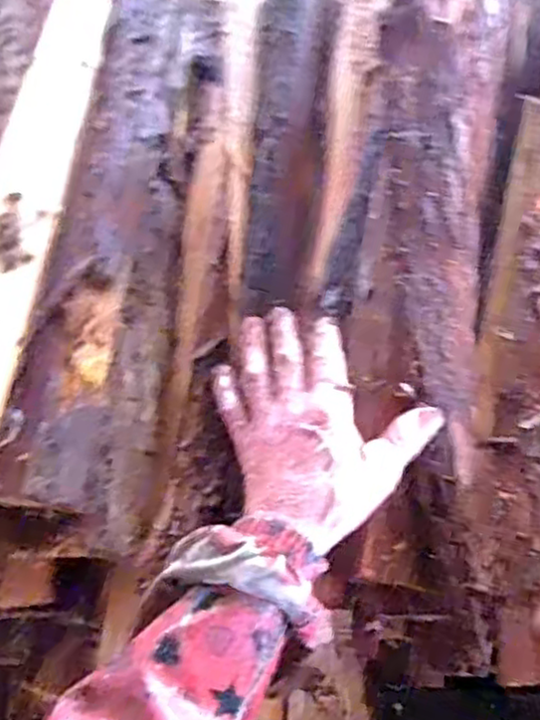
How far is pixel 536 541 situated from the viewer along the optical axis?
0.441m

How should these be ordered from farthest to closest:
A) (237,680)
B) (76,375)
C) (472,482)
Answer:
(76,375)
(472,482)
(237,680)

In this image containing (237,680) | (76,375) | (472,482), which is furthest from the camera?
(76,375)

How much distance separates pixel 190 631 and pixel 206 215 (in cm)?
35.6

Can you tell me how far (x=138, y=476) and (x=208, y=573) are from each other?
0.446 ft

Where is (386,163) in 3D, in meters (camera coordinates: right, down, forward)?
(0.084, -0.134, 0.536)

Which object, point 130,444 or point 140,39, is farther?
point 140,39

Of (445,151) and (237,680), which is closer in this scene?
(237,680)

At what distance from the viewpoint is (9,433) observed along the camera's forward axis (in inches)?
18.28

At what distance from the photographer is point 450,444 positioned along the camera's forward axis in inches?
18.14

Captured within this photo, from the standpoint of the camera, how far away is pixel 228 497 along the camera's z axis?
49.1 centimetres

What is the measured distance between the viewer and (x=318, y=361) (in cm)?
47.3

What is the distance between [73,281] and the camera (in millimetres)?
534

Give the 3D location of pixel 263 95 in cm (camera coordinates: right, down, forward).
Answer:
(-0.3, -19.6, 59.3)

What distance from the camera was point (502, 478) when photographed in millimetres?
458

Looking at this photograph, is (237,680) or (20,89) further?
(20,89)

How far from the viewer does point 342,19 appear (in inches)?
23.68

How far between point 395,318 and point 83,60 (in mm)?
360

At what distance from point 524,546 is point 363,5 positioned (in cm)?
42.5

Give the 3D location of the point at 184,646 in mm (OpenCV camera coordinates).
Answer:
(-44, 146, 353)

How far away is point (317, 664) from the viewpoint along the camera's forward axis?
535 millimetres

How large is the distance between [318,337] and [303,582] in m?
0.179

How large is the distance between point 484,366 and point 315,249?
0.482 ft
